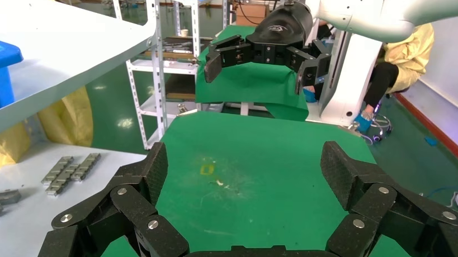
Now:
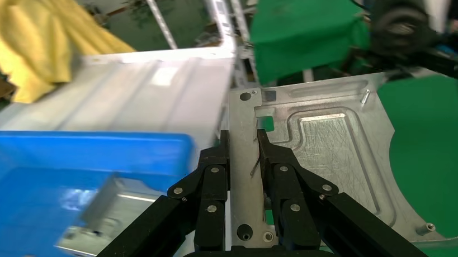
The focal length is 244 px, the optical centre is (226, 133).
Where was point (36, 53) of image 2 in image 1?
out of view
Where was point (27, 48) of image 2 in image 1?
out of view
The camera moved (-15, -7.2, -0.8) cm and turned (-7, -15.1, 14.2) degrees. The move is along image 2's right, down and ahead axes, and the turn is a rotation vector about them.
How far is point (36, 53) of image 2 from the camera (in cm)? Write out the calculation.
In image 1: out of view, so can't triangulate
Depth by eye ≈ 67.2 cm
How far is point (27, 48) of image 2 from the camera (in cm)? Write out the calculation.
In image 1: out of view, so can't triangulate
Depth by eye ≈ 67.2 cm
